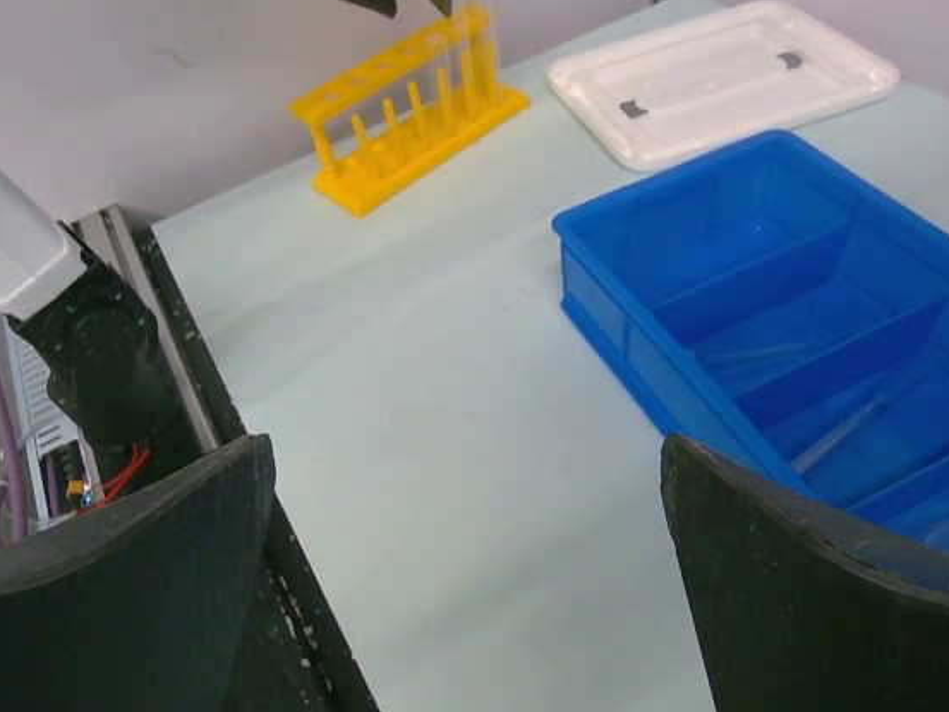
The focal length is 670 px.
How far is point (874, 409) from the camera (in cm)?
42.5
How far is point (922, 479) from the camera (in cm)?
35.0
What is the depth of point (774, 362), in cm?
46.1
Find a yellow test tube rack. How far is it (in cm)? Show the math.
Position in the image: (448, 117)
Edge pixels: (321, 162), (496, 64)
Apparent size = √((496 − 321)² + (162 − 64)²) = 201 px
Real size ≈ 20.4 cm
Distance = focal length × real size / apparent size = 670 × 20.4 / 201 = 68.0 cm
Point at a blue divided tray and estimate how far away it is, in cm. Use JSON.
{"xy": [788, 319], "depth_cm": 48.1}
